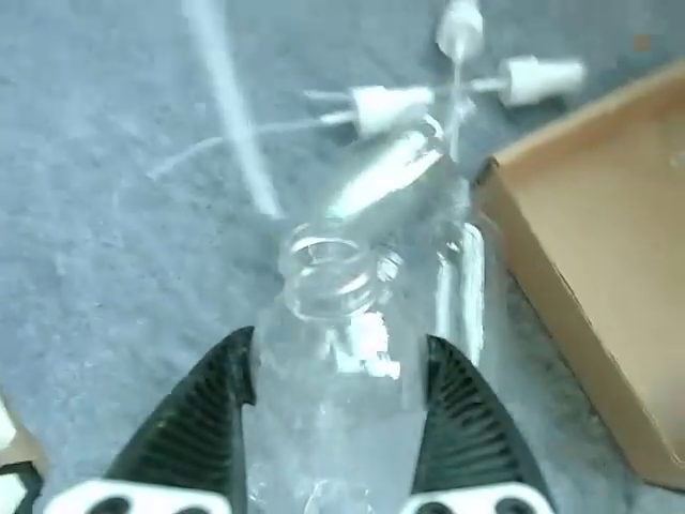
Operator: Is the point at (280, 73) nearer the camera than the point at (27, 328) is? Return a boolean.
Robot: False
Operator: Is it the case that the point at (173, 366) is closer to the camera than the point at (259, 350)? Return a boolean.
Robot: False
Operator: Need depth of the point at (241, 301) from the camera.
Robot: 22.4 cm.
